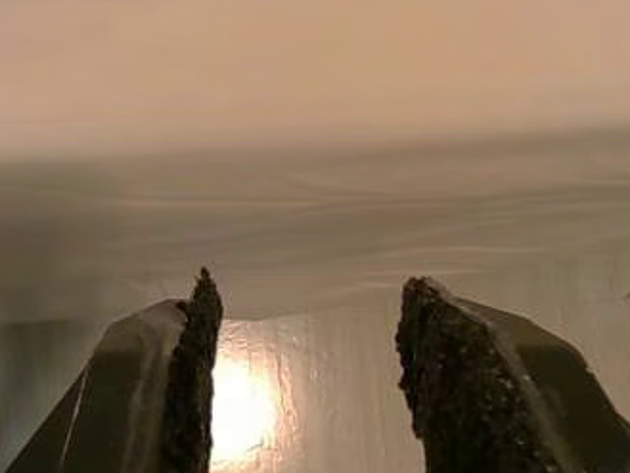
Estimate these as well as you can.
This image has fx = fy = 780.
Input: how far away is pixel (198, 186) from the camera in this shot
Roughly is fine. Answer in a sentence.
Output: The picture puts pixel (198, 186) at a depth of 12 inches.
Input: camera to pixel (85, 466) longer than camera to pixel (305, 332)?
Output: No.
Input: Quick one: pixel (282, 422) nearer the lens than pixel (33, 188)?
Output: No.
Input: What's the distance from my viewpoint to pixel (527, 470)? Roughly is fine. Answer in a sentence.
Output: From the lens, pixel (527, 470) is about 3 inches away.
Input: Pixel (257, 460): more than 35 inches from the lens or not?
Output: No.
